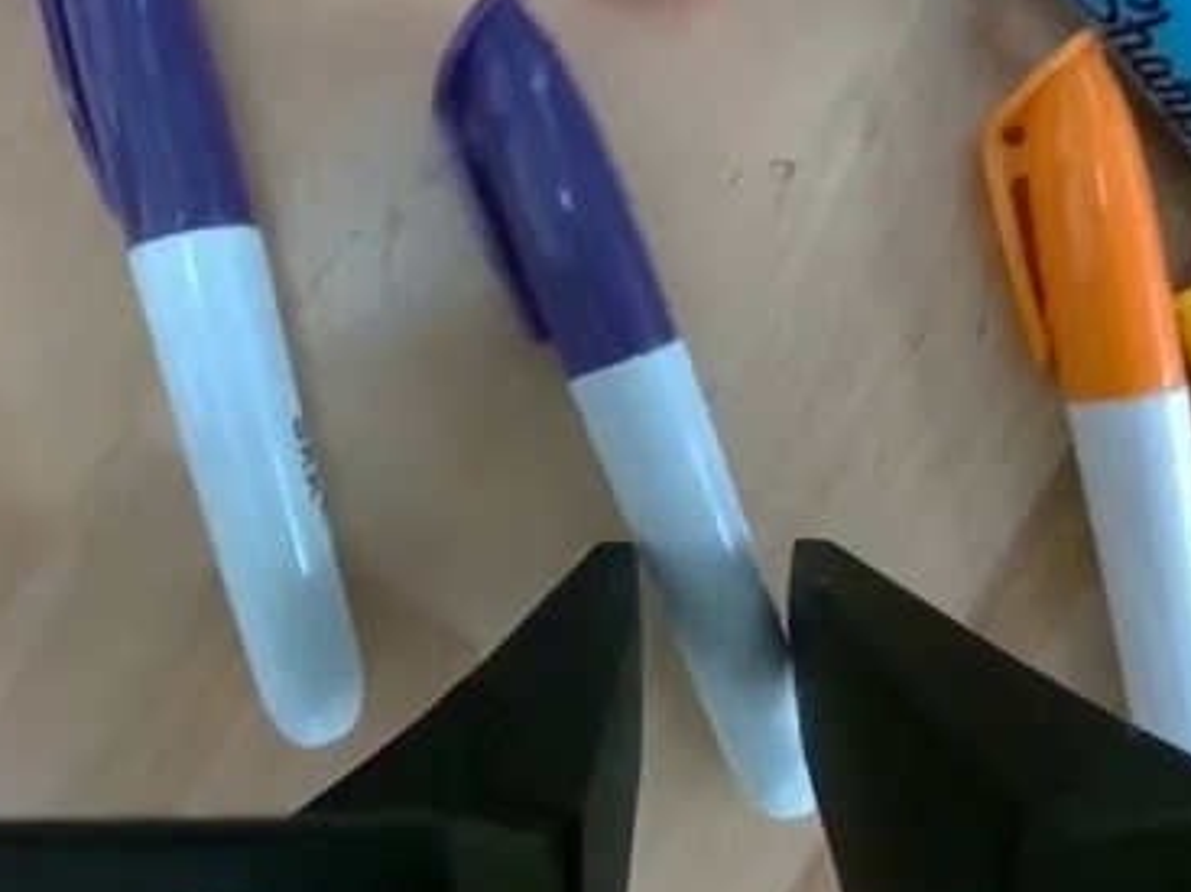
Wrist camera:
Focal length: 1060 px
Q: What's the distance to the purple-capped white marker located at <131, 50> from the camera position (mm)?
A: That's 97 mm.
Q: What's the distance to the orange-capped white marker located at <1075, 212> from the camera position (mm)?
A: That's 108 mm.
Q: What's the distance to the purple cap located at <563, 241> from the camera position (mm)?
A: That's 101 mm.
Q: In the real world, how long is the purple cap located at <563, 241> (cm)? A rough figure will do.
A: I'd guess 4 cm.
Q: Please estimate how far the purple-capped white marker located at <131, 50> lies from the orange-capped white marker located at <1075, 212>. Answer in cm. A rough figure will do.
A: Just about 9 cm.
